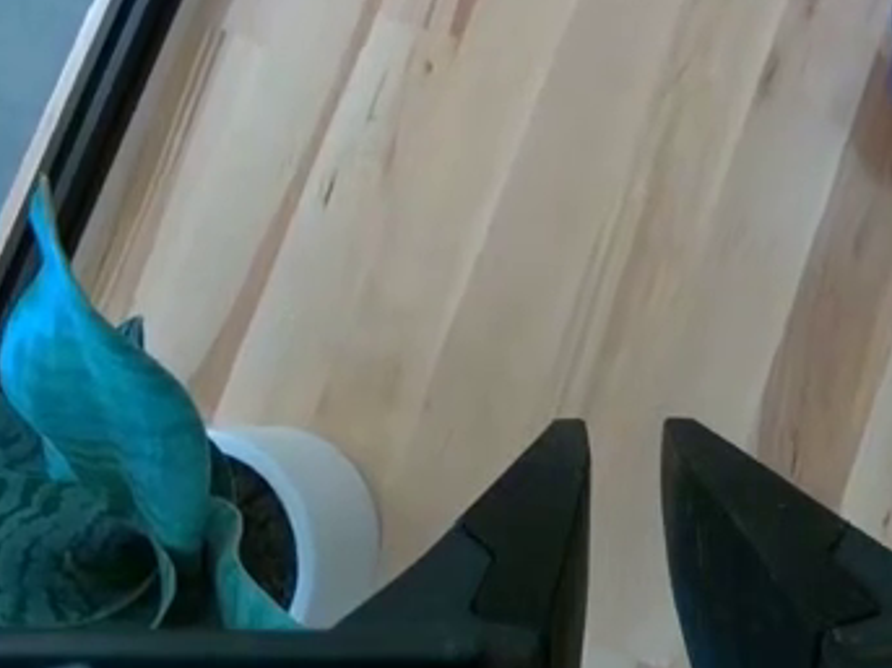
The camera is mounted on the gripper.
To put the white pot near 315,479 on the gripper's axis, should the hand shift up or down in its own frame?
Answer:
The gripper should go down.
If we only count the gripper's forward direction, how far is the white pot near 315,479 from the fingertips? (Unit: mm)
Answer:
About 186 mm along the axis.
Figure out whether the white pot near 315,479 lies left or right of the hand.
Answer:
Left, as far as I can tell.
